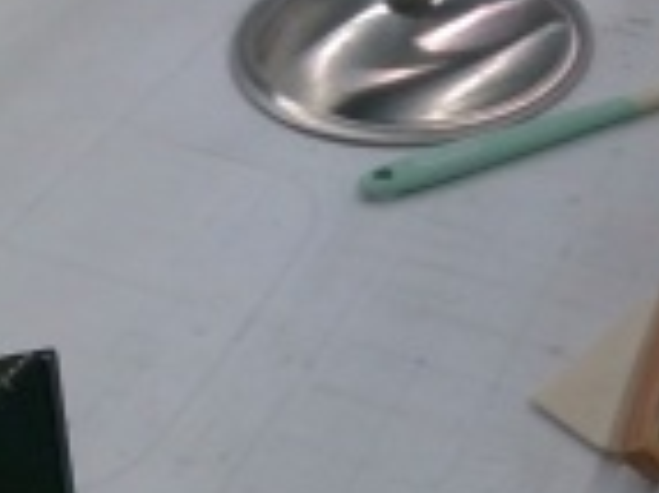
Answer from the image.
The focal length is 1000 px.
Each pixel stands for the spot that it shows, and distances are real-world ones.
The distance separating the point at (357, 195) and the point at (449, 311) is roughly 65 mm.
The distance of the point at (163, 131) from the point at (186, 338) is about 110 mm.
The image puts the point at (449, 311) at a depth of 309 mm.
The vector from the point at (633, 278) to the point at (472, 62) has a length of 127 mm.
